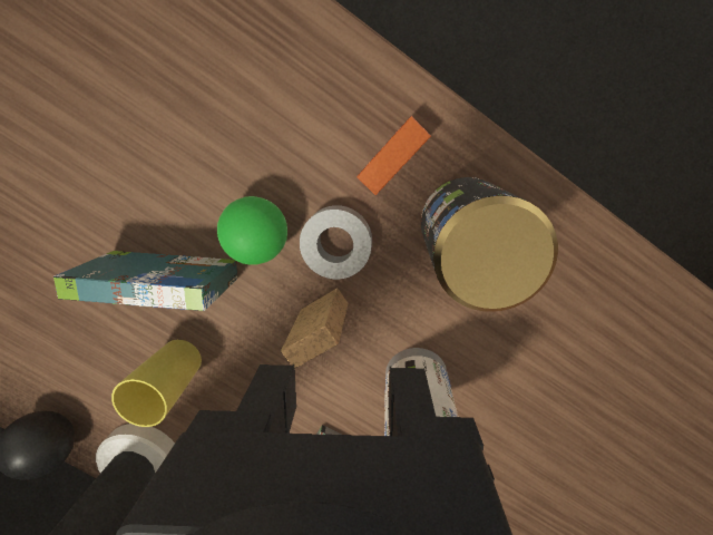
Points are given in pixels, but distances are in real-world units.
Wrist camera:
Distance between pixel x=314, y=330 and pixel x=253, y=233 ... 8.8 centimetres
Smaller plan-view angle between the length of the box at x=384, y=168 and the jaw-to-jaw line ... 48°
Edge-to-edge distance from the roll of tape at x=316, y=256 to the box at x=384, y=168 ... 2.5 centimetres
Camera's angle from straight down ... 19°
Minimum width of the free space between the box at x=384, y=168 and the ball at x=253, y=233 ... 6.9 centimetres
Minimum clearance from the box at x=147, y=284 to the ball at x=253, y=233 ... 1.7 centimetres
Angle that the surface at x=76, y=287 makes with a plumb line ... 90°
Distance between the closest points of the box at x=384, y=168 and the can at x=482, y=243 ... 3.5 centimetres
